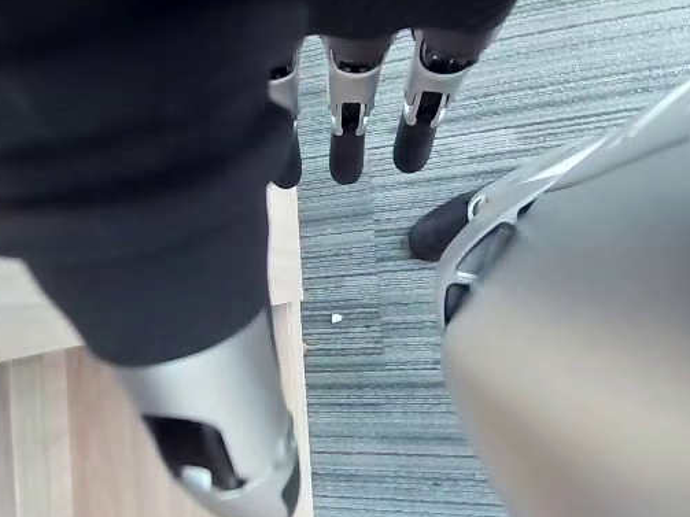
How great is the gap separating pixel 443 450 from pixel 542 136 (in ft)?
1.404

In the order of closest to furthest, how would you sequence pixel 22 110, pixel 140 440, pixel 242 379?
pixel 22 110 < pixel 242 379 < pixel 140 440

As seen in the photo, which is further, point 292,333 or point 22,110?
point 292,333

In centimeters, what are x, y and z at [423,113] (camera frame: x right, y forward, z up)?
(2.9, 16.4, 5.5)

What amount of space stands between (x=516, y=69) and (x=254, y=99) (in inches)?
24.12

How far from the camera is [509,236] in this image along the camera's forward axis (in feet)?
0.498

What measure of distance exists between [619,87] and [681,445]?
1.949 ft

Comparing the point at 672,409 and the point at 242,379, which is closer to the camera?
the point at 242,379

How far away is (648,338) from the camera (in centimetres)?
10.4

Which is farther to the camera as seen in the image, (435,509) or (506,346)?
(435,509)

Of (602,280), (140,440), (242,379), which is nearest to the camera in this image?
(242,379)

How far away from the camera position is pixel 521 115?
57.4cm

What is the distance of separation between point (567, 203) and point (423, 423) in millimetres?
495

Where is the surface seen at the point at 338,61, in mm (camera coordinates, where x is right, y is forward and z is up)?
(-3, 135, 62)

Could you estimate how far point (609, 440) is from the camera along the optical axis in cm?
10.0

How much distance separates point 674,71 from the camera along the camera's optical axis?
55.5cm

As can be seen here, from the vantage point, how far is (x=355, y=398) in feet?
1.926

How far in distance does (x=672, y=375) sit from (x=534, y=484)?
45 mm

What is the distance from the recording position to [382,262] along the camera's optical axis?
1.939 ft

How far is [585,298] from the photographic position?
11.7 cm

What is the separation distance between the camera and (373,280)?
1.940ft

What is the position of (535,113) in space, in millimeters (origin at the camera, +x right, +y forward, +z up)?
(239, 573, 185)

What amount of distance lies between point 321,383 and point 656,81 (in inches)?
22.40
